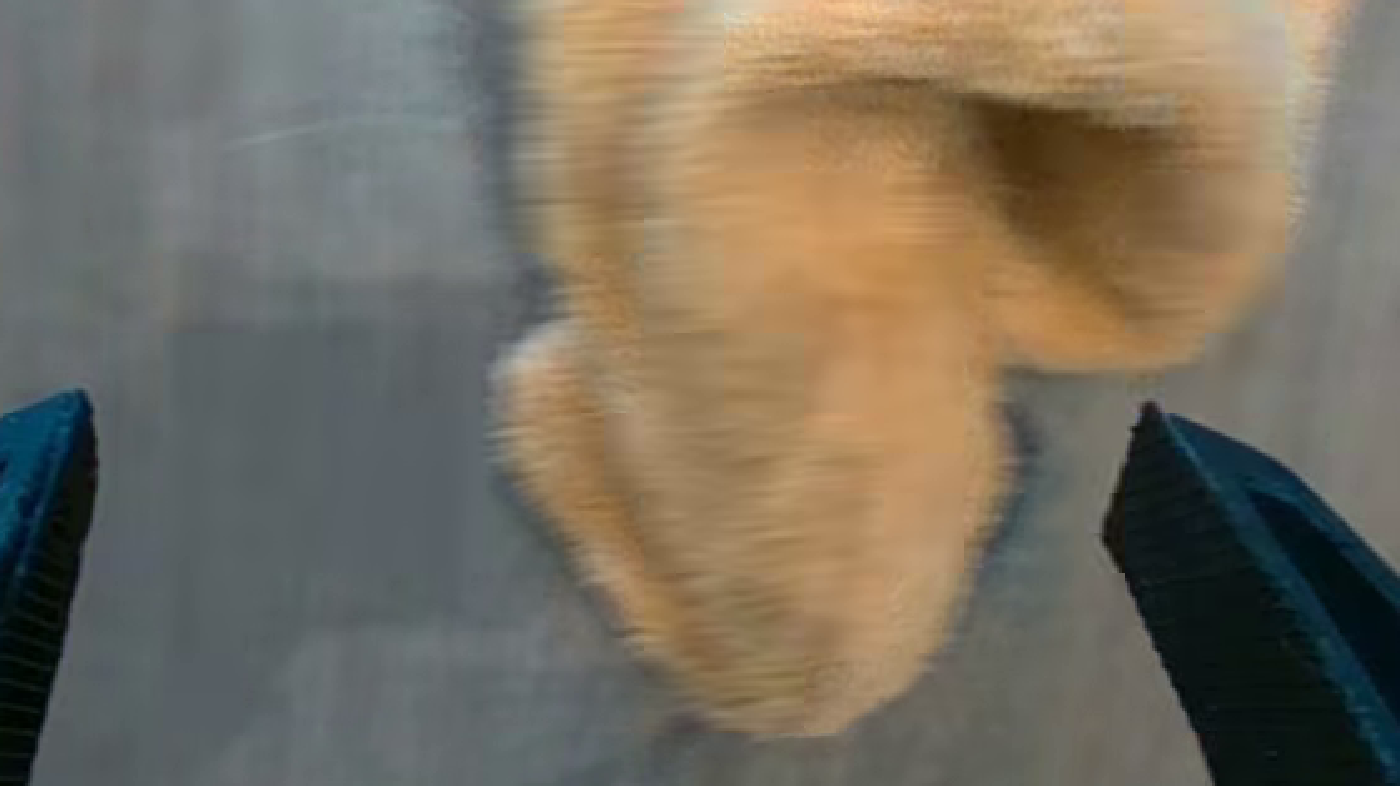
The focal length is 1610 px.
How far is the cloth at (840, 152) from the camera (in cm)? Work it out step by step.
Physical span ~ 9.8 cm
Edge pixels: (518, 80), (1283, 253)
Apparent span = sqrt((1283 - 518)**2 + (253 - 80)**2) = 784 px
Distance = focal length * physical span / apparent span = 1610 * 9.8 / 784 = 20.1 cm
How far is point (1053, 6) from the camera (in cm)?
16.3
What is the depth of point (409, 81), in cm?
22.2
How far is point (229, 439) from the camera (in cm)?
23.7
